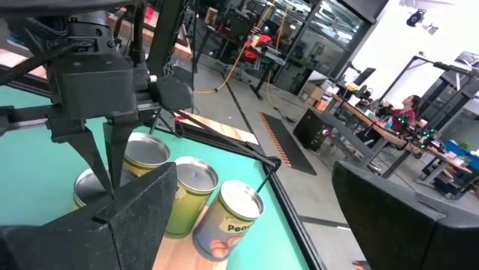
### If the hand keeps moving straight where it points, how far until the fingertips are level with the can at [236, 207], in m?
0.169 m.

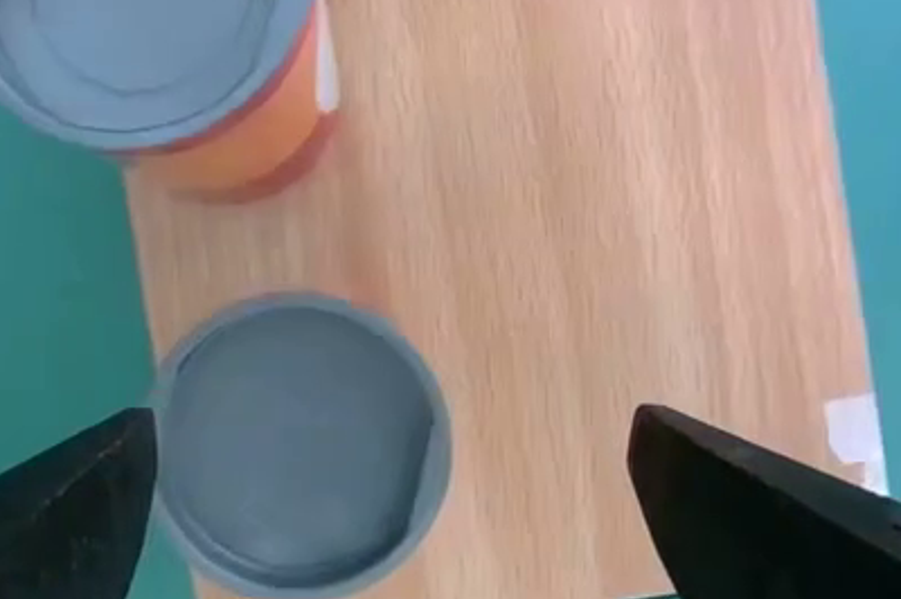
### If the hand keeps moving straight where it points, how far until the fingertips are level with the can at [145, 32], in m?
0.046 m.

